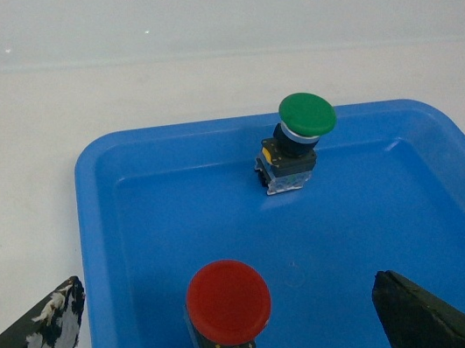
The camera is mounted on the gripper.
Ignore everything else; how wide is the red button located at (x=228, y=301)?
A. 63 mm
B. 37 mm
B

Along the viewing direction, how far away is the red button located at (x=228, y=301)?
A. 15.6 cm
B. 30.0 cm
A

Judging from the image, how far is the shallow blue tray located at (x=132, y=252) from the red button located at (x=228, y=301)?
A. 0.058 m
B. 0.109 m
B

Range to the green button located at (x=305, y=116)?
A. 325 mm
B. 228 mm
B

